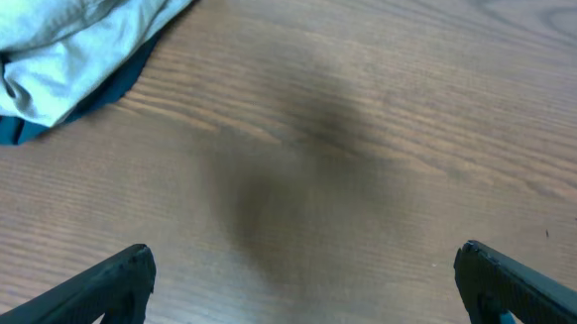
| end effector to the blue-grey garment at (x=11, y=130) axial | 6in |
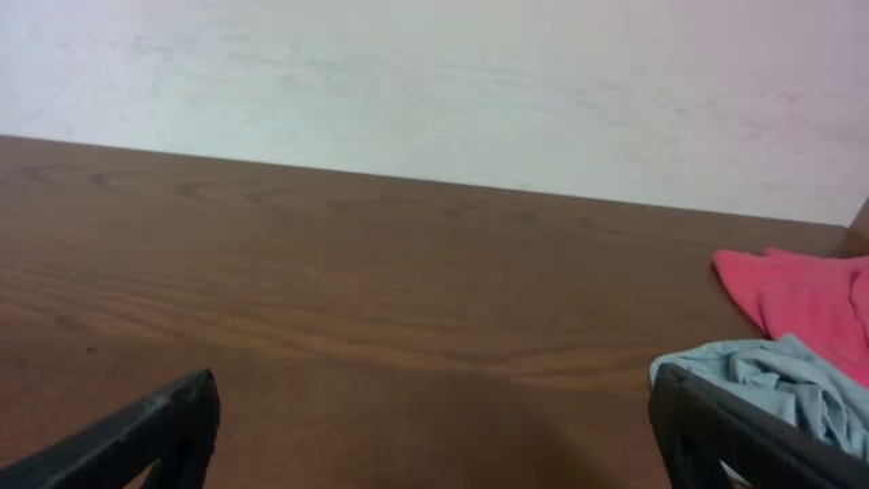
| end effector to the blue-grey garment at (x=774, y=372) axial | 6in |
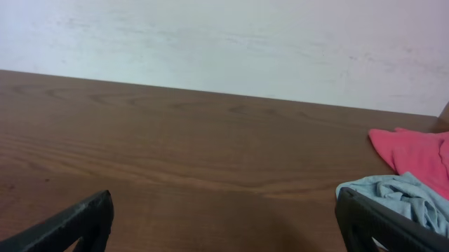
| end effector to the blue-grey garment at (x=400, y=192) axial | 6in |
